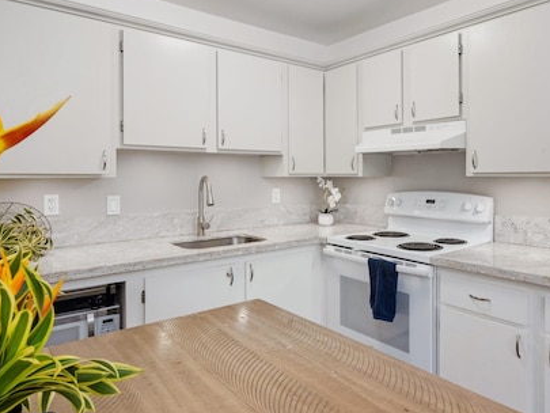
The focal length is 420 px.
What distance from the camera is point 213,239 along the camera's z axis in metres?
3.00

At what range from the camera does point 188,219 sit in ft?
10.0

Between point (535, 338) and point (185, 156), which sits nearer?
point (535, 338)

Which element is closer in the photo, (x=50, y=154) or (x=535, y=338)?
(x=535, y=338)

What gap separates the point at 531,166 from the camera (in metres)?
2.02

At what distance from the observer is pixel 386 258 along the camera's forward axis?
2347mm

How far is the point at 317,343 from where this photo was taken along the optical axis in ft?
3.79

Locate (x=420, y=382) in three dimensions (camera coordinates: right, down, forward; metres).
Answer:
(0.33, 0.39, 0.93)

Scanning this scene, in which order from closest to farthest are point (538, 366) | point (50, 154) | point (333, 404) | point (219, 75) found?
point (333, 404) → point (538, 366) → point (50, 154) → point (219, 75)

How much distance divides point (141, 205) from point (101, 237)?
313 millimetres

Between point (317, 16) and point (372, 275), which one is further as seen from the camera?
point (317, 16)

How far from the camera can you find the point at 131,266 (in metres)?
2.18

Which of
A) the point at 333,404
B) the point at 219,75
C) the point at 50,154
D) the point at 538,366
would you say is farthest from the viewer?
the point at 219,75

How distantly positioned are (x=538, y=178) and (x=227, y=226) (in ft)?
6.95

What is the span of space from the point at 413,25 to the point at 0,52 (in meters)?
2.54

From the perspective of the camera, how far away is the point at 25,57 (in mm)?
2185

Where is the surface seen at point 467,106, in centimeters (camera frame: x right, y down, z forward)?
(113, -58, 230)

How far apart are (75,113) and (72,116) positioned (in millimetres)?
21

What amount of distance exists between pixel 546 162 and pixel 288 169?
1.75 meters

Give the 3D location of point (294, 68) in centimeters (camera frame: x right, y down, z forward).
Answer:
(15, -106, 314)

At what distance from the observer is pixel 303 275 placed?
9.27 feet

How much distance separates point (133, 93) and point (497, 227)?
91.8 inches

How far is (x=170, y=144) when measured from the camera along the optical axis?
263cm
